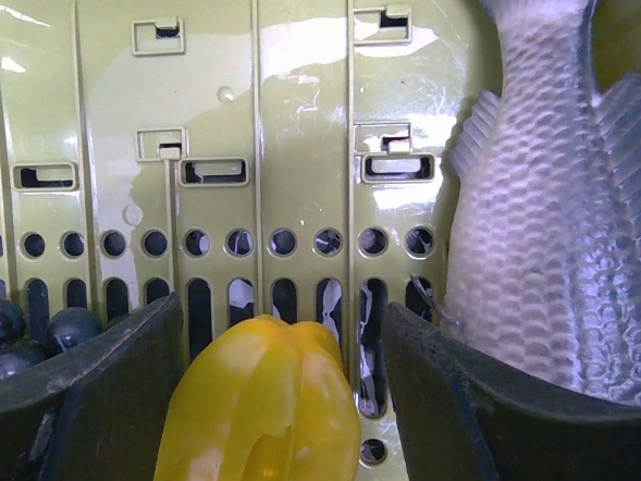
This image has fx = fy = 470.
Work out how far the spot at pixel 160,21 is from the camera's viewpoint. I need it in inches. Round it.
6 inches

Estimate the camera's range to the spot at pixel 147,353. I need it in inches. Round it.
4 inches

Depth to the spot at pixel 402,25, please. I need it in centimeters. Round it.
16 centimeters

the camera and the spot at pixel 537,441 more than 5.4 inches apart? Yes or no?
no

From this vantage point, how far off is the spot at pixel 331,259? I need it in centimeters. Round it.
17 centimeters

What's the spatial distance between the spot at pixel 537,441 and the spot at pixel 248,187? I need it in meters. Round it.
0.13 meters

